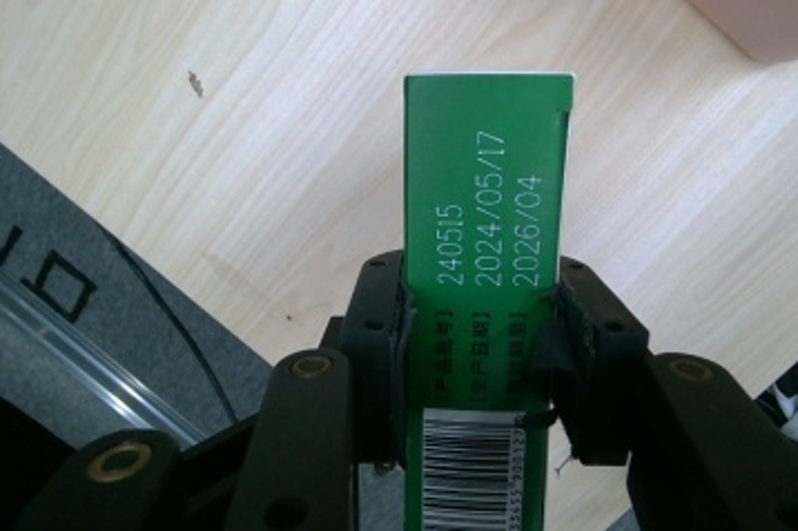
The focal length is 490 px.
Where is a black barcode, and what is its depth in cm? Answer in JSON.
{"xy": [473, 440], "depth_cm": 9.4}
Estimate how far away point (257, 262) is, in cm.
30.8
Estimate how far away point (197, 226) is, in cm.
30.7
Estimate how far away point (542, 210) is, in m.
0.088
